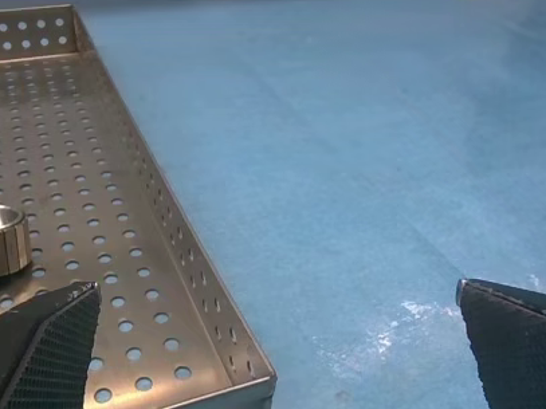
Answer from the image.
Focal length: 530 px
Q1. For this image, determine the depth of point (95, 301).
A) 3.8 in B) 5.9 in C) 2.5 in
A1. A) 3.8 in

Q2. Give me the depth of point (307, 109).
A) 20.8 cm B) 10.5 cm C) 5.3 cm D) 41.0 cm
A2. D) 41.0 cm

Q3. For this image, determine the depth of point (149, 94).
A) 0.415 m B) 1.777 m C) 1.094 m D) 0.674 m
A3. A) 0.415 m

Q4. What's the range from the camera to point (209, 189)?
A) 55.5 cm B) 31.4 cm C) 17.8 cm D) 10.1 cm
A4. B) 31.4 cm

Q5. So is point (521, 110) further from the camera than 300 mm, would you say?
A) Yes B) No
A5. A) Yes

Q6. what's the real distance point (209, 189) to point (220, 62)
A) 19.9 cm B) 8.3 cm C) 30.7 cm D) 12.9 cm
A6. A) 19.9 cm

